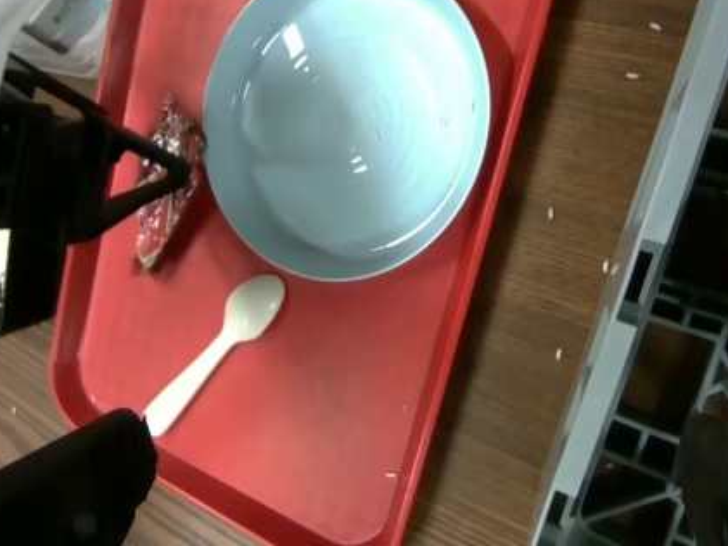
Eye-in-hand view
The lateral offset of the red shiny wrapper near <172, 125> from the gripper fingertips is 6.3 in to the left.
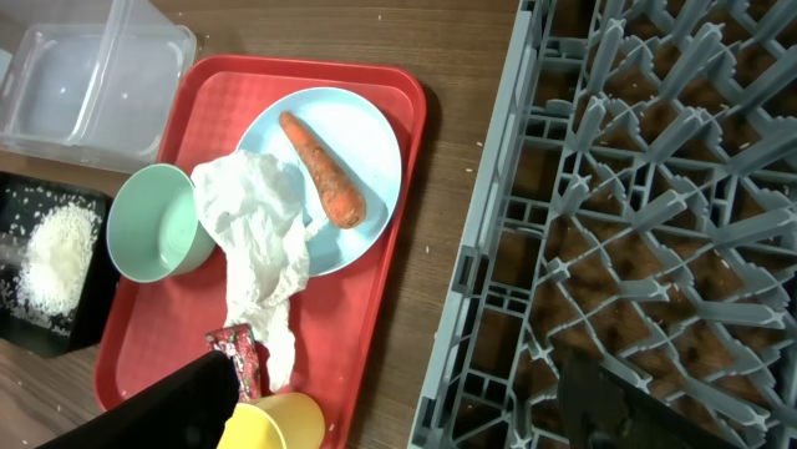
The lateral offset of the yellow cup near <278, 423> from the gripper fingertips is 3.3 in to the left.
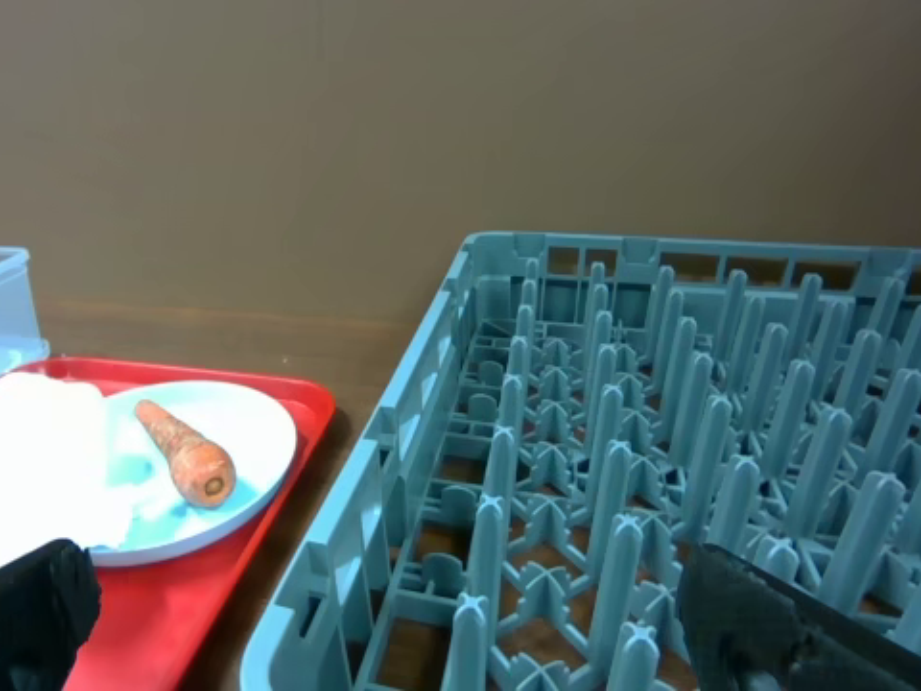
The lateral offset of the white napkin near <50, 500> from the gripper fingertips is 7.1 in to the left.
